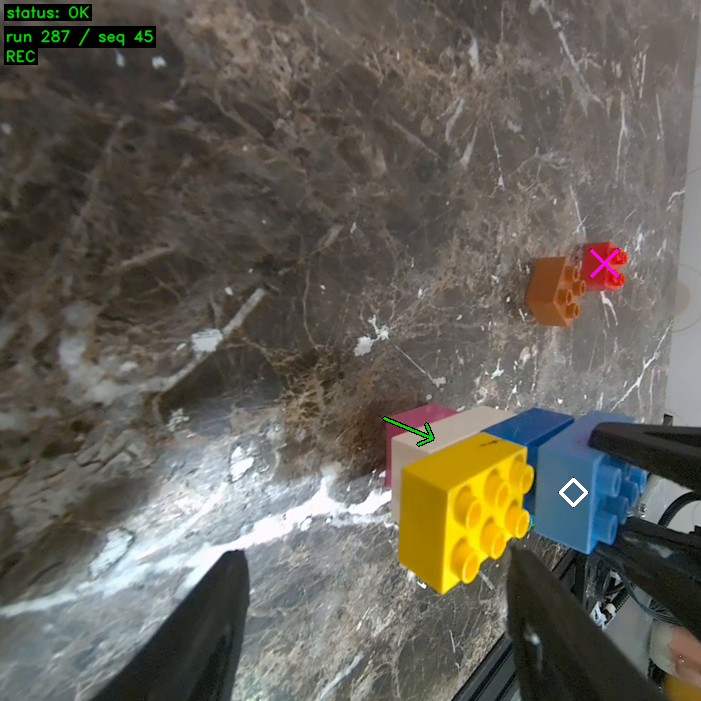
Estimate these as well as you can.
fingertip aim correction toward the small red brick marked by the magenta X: right 6.9 in; up 0.3 in
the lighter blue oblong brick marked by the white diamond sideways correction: right 2.7 in
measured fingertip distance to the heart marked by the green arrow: 2.4 in
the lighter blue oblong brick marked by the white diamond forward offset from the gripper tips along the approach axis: 1.5 in
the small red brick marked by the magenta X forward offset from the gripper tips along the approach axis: 9.3 in
